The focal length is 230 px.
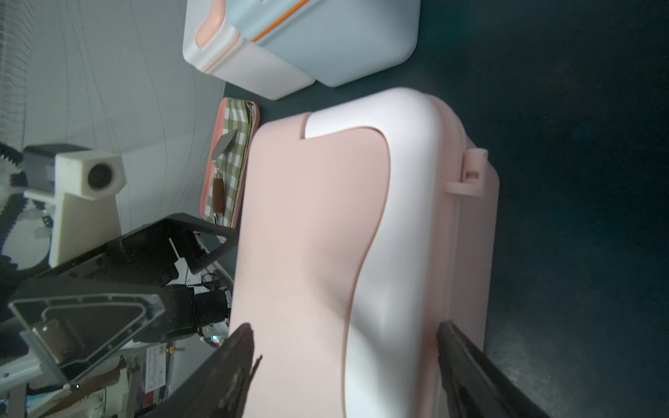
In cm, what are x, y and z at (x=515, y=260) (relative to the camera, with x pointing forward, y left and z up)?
(19.2, -14.3, -4.2)

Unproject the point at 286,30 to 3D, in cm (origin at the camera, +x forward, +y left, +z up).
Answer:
(23.3, 5.3, 16.2)

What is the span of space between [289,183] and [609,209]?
218 millimetres

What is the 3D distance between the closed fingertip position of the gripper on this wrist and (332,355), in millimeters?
36

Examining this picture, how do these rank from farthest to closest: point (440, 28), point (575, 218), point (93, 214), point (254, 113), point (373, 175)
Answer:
1. point (254, 113)
2. point (440, 28)
3. point (93, 214)
4. point (575, 218)
5. point (373, 175)

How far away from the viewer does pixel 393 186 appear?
0.352 ft

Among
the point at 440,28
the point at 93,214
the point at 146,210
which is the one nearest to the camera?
the point at 93,214

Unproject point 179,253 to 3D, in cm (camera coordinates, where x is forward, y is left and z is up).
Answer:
(25.7, 17.6, -4.9)

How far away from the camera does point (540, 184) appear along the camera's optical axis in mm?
185

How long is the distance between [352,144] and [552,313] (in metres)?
0.191

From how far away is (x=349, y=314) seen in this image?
118 mm

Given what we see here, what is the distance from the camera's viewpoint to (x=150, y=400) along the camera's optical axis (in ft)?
2.690

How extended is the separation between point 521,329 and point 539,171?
0.386 feet

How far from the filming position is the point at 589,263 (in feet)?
0.537

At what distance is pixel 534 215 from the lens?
18.6 centimetres

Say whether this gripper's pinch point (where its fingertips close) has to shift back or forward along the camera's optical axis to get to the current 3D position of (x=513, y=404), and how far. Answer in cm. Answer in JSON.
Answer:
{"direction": "back", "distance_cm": 3.8}

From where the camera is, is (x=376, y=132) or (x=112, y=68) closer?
(x=376, y=132)

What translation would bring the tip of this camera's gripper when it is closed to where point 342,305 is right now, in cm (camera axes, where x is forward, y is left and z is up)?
(2.5, -0.1, 0.3)

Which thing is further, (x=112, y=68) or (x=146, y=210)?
(x=146, y=210)

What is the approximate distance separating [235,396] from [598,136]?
0.262 metres

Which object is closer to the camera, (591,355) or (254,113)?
(591,355)

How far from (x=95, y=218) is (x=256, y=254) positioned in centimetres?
14.3

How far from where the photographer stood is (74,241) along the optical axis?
0.596 feet

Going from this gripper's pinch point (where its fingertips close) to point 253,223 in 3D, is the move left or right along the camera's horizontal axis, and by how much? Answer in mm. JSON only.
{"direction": "left", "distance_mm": 68}

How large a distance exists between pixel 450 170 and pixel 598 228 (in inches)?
5.71

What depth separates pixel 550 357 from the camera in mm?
172

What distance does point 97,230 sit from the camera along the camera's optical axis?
0.196m
